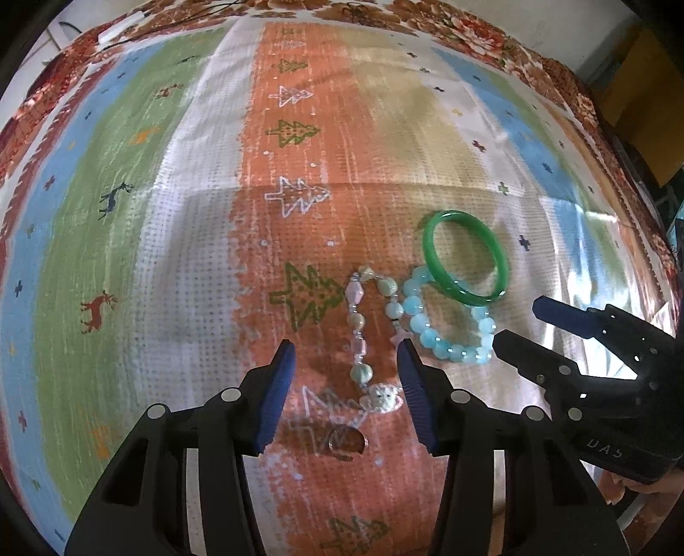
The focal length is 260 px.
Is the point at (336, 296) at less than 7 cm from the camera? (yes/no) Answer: no
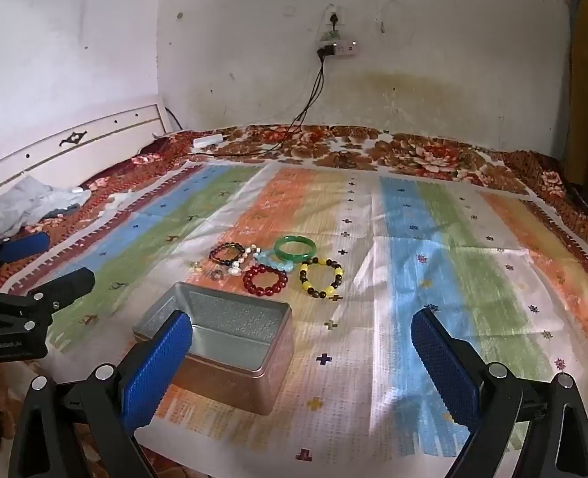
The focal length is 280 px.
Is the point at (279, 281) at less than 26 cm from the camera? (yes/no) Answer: no
